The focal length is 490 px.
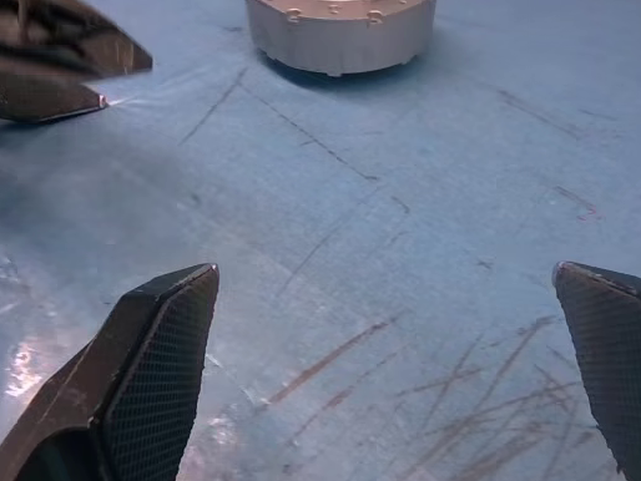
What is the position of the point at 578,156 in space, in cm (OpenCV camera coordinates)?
(11.7, -3.8, 21.9)

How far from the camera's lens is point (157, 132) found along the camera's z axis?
0.23 m

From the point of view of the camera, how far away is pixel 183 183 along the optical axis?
20.9 cm

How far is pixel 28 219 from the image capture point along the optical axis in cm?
19.5

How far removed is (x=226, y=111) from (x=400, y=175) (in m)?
0.09

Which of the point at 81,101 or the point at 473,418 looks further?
the point at 81,101

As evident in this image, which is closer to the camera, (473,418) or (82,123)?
(473,418)

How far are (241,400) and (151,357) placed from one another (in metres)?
0.08

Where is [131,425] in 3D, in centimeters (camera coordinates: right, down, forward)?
(-2.5, 2.4, 6.6)

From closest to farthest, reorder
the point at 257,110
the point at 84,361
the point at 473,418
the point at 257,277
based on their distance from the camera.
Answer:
the point at 84,361 → the point at 473,418 → the point at 257,277 → the point at 257,110

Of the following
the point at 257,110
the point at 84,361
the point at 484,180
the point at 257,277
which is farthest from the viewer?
the point at 257,110

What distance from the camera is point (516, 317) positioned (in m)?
0.16

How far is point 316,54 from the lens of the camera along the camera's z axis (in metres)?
0.24

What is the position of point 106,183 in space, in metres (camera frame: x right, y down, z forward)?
(-0.090, -0.024, 0.209)

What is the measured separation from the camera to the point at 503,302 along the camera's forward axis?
167 millimetres

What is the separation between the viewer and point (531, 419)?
14.1 centimetres

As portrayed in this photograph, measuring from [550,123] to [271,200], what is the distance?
143 millimetres

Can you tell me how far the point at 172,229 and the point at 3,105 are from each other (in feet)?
0.34

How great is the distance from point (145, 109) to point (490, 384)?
0.20 m

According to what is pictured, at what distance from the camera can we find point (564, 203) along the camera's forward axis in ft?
0.65

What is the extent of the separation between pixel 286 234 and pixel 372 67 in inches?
4.24

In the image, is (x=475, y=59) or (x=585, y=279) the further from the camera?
(x=475, y=59)

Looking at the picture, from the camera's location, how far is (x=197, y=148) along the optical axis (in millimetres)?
224
